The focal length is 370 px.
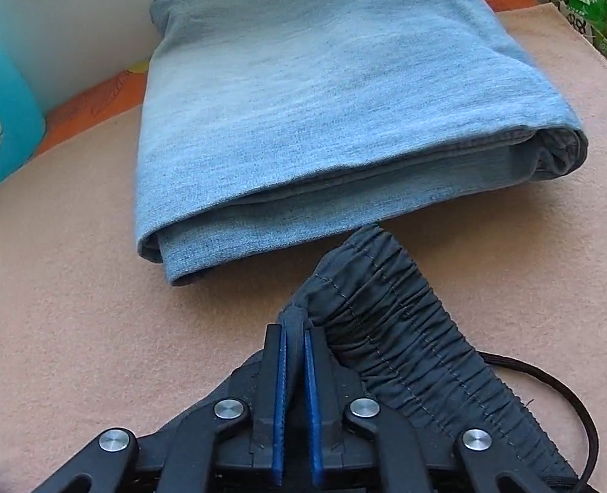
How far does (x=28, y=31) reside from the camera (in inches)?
8.57

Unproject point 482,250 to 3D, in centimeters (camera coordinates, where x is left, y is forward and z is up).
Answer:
(-9.1, 17.1, -0.2)

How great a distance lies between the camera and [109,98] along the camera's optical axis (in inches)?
11.05

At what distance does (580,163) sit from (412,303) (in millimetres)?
128

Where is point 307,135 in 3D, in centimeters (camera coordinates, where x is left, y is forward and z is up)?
(-0.2, 16.6, 5.2)

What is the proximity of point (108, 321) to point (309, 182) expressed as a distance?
0.13 meters

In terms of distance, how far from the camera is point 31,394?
6.54 inches

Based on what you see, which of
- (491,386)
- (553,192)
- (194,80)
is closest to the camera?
(491,386)

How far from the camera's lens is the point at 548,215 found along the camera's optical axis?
17.3 centimetres

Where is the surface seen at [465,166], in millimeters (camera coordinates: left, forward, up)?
(-74, 153, 36)

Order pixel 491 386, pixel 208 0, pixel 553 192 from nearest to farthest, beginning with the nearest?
1. pixel 491 386
2. pixel 553 192
3. pixel 208 0

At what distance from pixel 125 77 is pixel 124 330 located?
0.806ft

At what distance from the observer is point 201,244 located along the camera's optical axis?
0.16 metres

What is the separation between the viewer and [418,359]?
0.452 feet

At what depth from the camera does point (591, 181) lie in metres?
0.18

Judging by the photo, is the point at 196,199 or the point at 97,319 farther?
the point at 97,319

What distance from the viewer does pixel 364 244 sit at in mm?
143

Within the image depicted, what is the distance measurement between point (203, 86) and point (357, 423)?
208 millimetres

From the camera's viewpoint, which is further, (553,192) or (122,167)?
(122,167)

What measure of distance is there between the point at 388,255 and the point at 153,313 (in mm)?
123

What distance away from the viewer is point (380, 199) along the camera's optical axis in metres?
0.15

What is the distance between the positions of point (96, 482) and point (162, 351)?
122mm

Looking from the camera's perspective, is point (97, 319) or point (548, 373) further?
point (97, 319)
